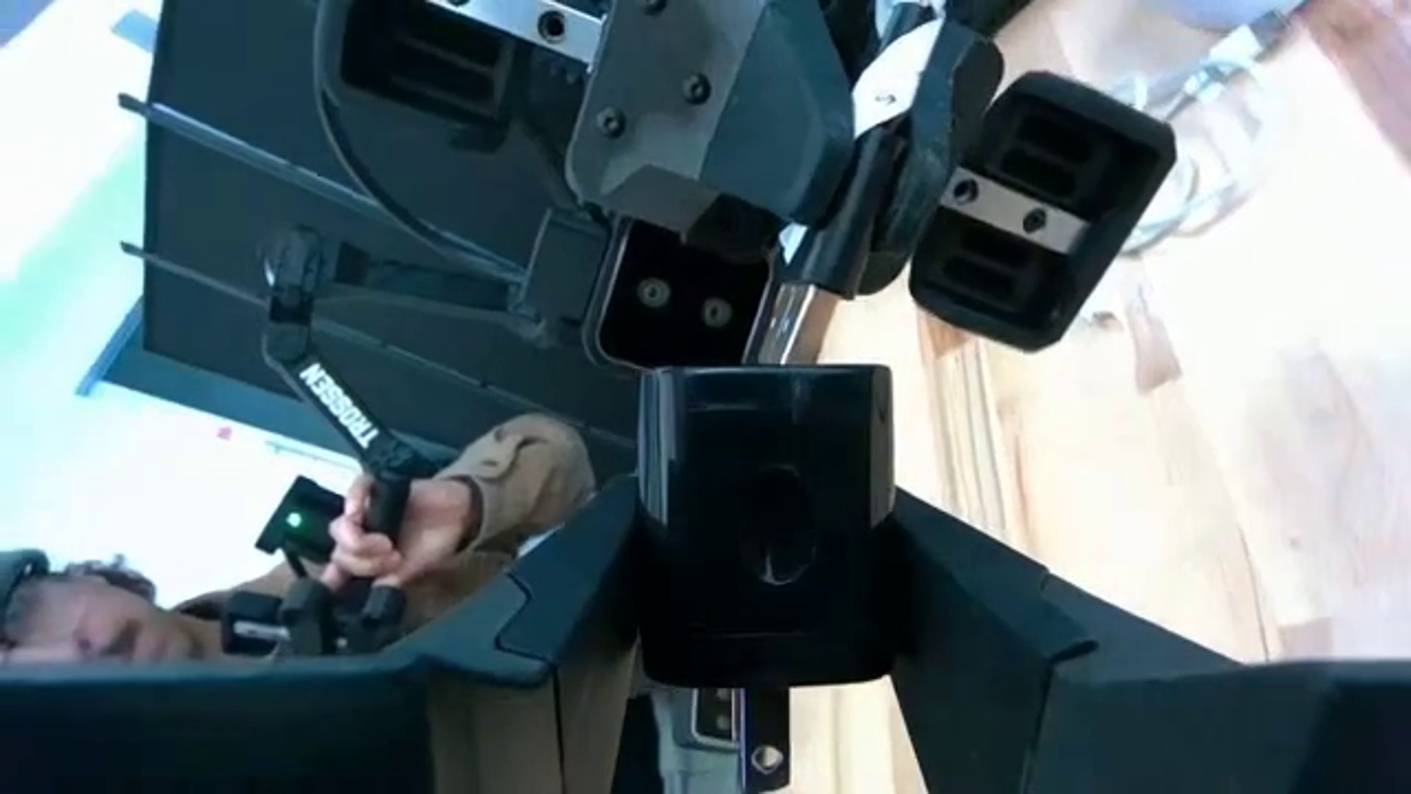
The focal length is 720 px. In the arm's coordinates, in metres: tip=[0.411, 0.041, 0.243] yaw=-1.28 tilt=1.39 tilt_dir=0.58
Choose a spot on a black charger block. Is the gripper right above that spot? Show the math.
Black charger block: at (759, 519)
Spot straight below the gripper: below the image
Offset right in the image ≈ 0.012 m
Offset up in the image ≈ -0.014 m, ignoring height (the point only appears above the landing spot because of the viewpoint)
Image right, in the arm's axes = (cos(yaw), sin(yaw)) = (cos(-1.28), sin(-1.28)) = (0.287, -0.958)
Image up, in the arm's axes = (-sin(yaw), cos(yaw)) = (0.958, 0.287)
Move = offset right × image right + offset up × image up = 0.012 × (0.287, -0.958) + (-0.014) × (0.958, 0.287) = (-0.010, -0.016) m
Target = tip + move = (0.411, 0.041) + (-0.010, -0.016) = (0.401, 0.025) m
Length of the move = √((-0.010)² + (-0.016)²) = 0.019 m
Lined up (within 0.02 m)? 0.019 < 0.02, so yes
